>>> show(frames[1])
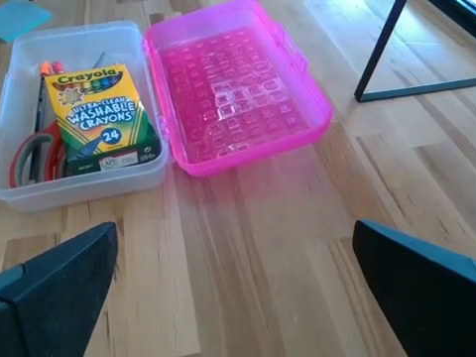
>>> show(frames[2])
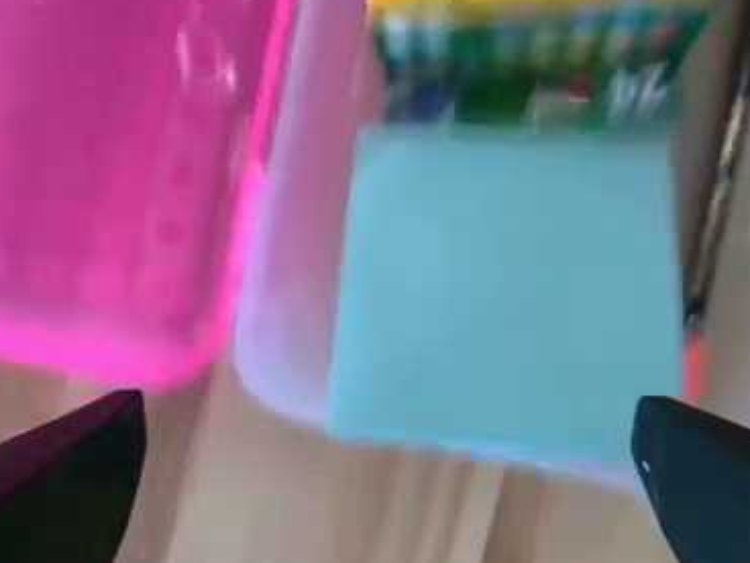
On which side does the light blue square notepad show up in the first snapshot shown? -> left
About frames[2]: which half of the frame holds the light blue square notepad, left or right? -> right
